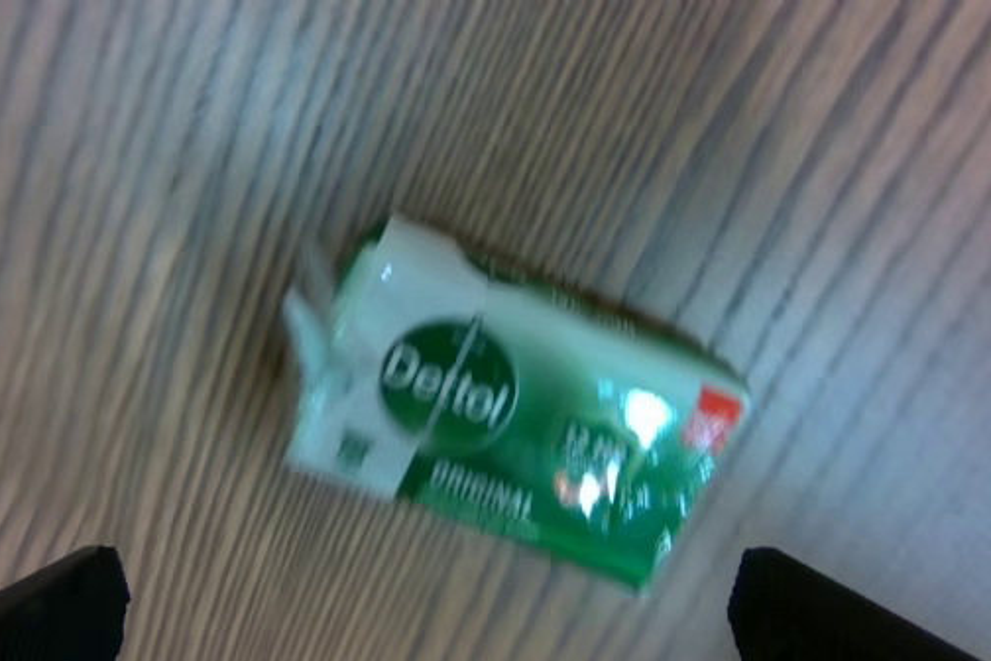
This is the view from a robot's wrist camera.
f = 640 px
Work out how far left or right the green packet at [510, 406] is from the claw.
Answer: right 0.7 in
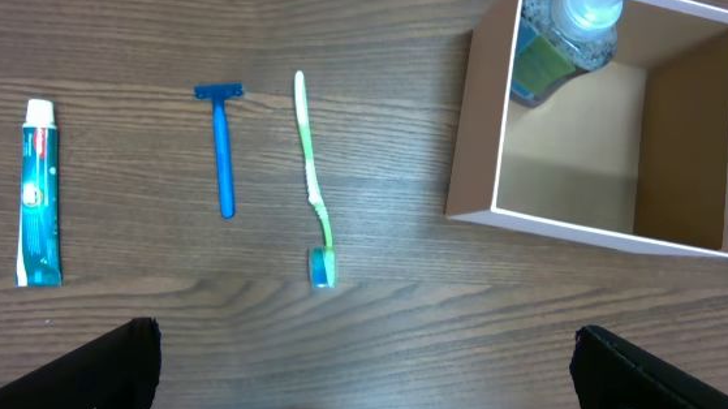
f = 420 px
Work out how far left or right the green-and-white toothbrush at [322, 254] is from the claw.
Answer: left 1.5 in
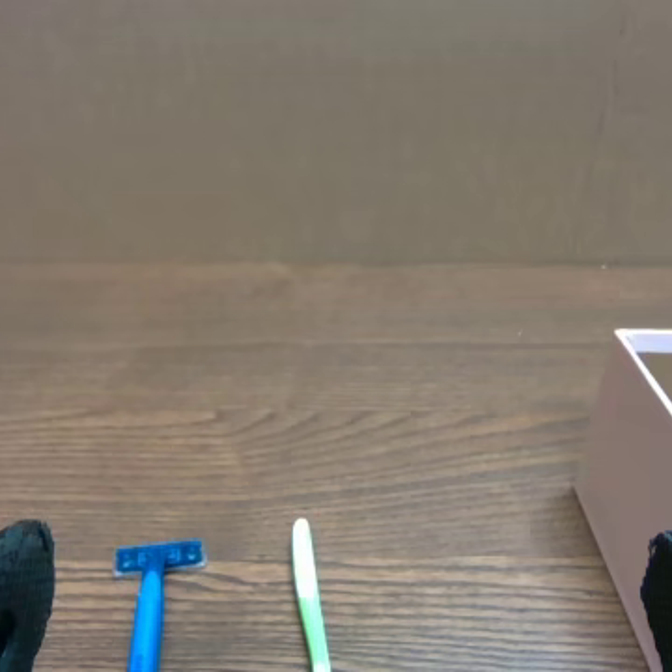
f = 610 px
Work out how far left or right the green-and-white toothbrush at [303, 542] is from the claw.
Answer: left 1.0 in
